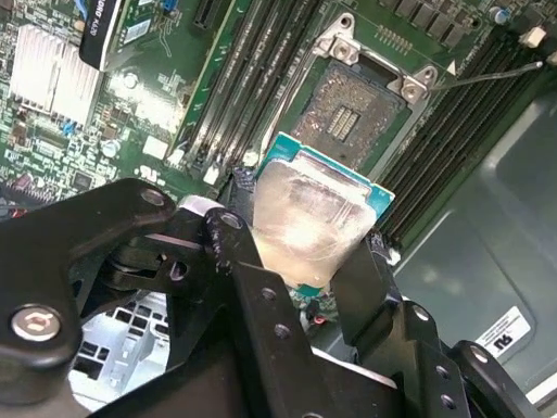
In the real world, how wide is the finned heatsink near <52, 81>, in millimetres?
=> approx. 46 millimetres
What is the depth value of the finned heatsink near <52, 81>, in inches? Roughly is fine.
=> approx. 9 inches
